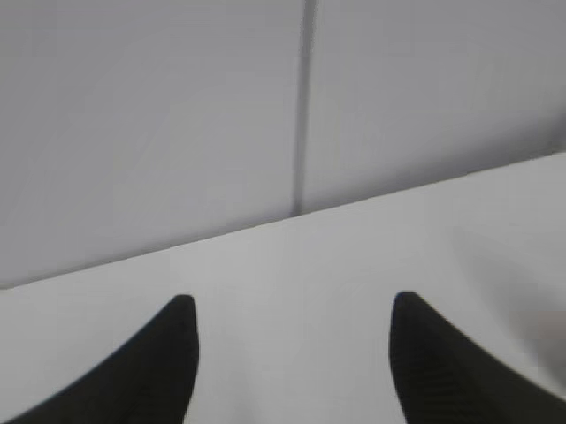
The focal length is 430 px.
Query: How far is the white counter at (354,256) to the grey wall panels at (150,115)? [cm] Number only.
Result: 20.8
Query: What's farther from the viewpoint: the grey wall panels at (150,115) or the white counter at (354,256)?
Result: white counter
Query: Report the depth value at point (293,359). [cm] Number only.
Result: 30.3
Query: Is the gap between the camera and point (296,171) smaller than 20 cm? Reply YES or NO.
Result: NO
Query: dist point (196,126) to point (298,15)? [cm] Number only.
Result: 11.6
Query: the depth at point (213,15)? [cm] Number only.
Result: 30.3
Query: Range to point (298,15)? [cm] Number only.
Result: 32.5
